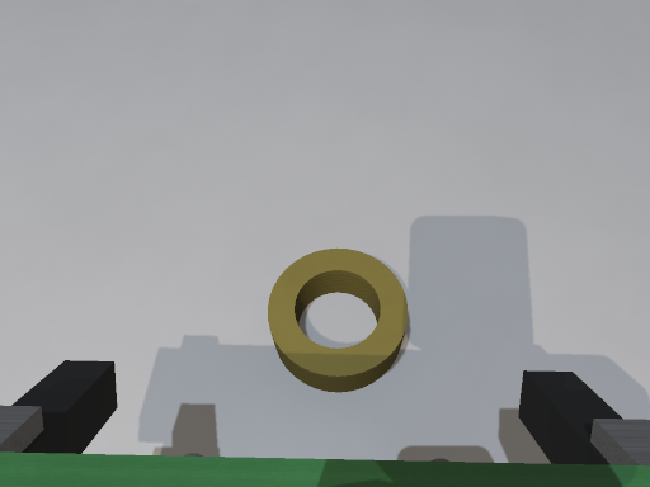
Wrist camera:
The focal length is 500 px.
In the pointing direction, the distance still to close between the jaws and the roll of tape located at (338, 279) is 7.5 centimetres.
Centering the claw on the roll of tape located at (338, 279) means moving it 0.7 centimetres right and 0.7 centimetres up.
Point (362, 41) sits 23.6 centimetres from the gripper's fingertips.
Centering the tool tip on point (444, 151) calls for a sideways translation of 6.2 centimetres right.
